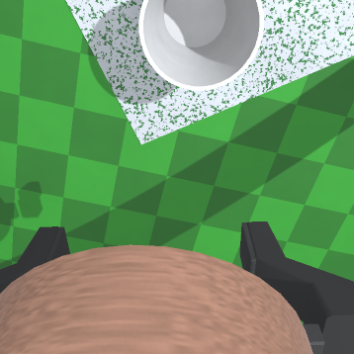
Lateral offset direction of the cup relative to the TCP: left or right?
Right.
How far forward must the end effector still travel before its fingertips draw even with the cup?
Approximately 26.6 cm.
